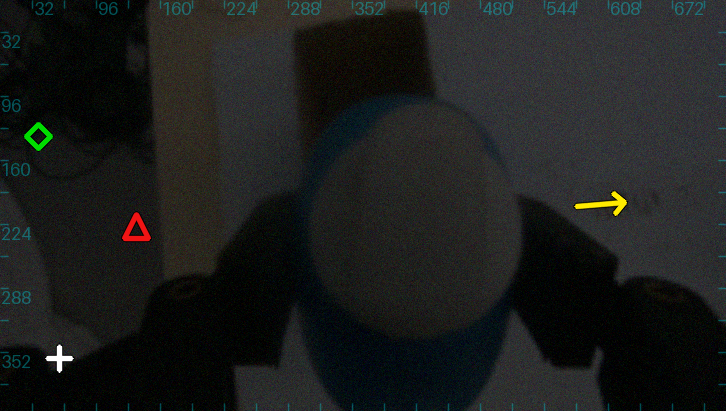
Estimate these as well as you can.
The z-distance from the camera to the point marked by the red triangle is 1.111 meters.
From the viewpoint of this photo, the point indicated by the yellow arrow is 0.409 meters away.
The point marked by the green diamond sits 1.161 meters from the camera.
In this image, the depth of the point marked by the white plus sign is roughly 1.014 meters.
